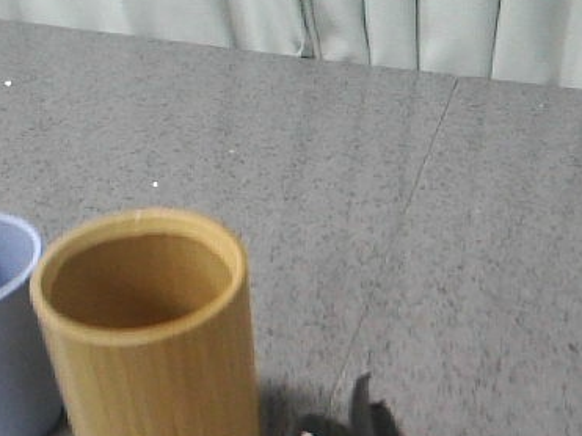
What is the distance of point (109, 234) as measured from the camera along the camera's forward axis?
1.073ft

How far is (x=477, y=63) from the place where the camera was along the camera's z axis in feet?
2.432

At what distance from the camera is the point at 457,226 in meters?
0.544

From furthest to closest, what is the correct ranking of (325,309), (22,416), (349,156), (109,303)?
1. (349,156)
2. (325,309)
3. (22,416)
4. (109,303)

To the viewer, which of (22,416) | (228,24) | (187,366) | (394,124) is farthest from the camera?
(228,24)

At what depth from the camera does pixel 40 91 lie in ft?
2.434

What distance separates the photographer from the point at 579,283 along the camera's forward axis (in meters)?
0.487

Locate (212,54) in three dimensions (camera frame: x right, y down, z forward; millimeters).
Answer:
(-79, -167, 806)

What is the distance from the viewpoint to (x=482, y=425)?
39.4 cm

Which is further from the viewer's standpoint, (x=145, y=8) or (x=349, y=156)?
(x=145, y=8)

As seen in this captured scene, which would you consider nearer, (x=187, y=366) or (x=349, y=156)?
(x=187, y=366)

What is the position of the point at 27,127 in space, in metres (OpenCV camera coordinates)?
(-0.225, -0.077, 0.684)

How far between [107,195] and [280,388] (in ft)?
0.789

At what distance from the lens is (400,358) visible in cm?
43.6

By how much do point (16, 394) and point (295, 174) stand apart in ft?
0.991

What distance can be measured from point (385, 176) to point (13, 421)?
335mm

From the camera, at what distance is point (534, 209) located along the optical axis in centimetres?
55.8

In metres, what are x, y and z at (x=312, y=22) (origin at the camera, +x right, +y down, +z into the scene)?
(0.022, -0.192, 0.773)

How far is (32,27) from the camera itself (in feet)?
2.863

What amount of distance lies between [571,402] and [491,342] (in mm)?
58

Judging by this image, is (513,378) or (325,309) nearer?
(513,378)

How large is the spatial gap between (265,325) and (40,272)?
0.188 meters

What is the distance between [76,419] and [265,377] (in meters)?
0.138
